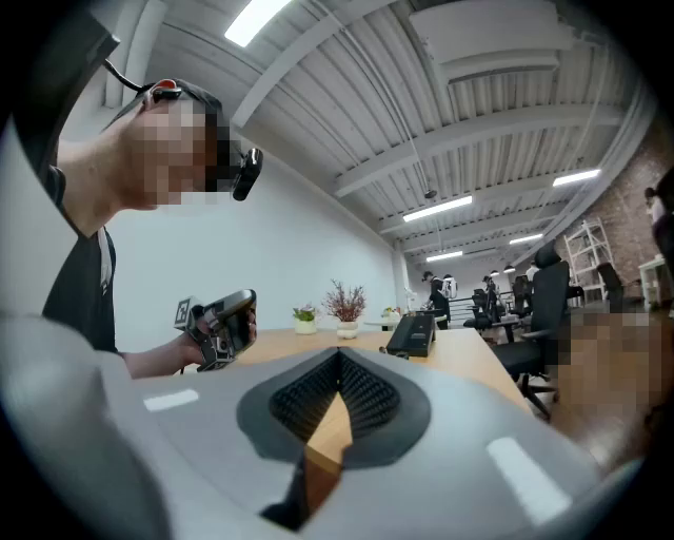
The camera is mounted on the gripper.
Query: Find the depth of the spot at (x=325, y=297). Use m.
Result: Roughly 2.05 m.
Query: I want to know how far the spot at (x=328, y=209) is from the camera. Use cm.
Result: 235 cm.
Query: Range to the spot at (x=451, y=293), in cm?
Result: Approximately 268 cm.
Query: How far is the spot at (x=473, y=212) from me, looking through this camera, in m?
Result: Roughly 3.11 m from the viewpoint.
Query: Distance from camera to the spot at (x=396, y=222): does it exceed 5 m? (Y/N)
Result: N
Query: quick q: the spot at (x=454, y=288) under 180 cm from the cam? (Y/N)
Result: N
